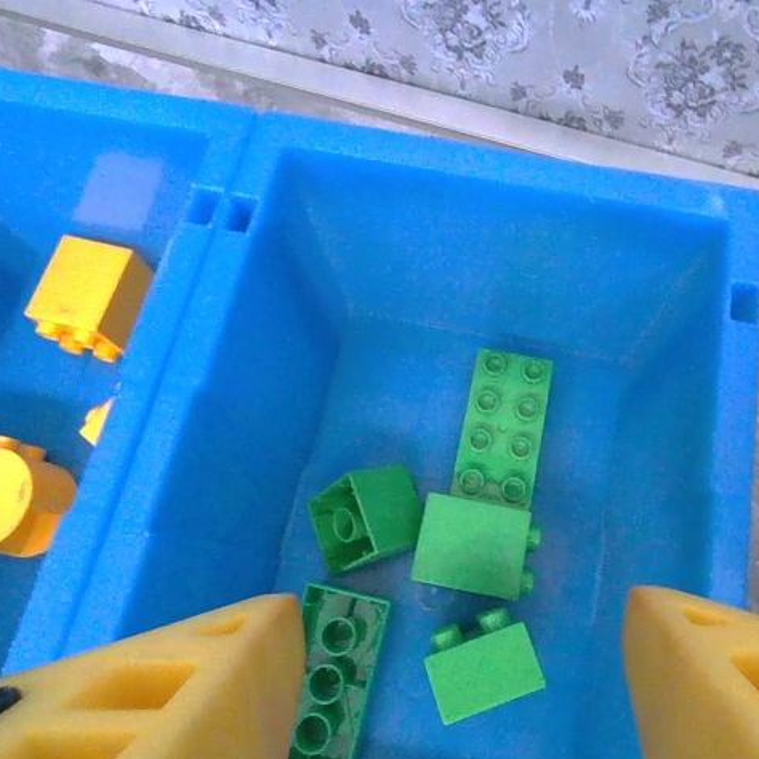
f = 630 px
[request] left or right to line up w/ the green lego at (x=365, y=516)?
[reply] Left
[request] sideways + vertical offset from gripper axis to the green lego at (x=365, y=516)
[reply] Left 3 centimetres; down 7 centimetres
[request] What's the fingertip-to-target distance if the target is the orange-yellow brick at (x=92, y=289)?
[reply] 23 centimetres
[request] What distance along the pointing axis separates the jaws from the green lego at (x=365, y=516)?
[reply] 11 centimetres
